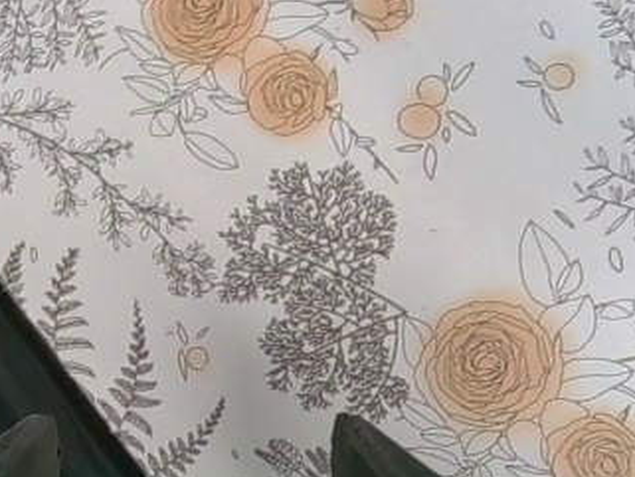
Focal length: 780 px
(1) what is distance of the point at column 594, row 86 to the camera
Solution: Approx. 25.0 cm
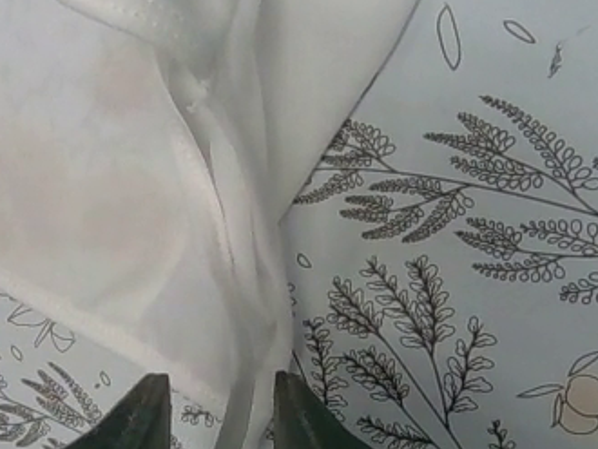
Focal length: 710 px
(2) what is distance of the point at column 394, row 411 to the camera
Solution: Approx. 16.8 cm
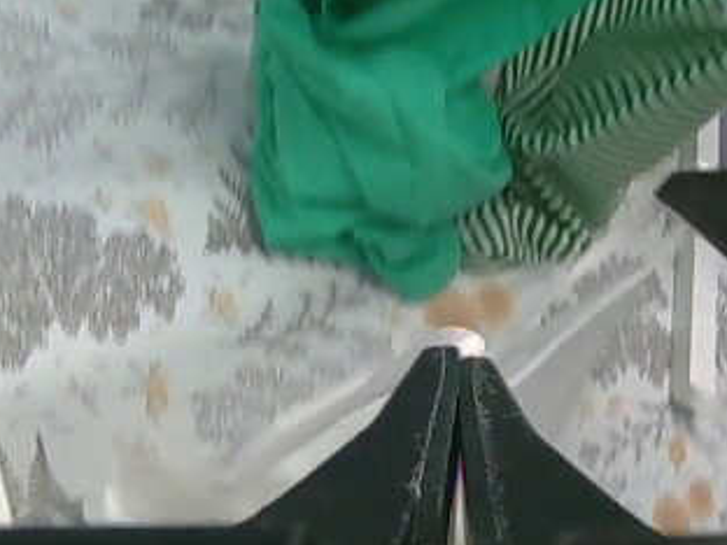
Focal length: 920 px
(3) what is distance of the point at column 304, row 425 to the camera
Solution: Approx. 48.5 cm
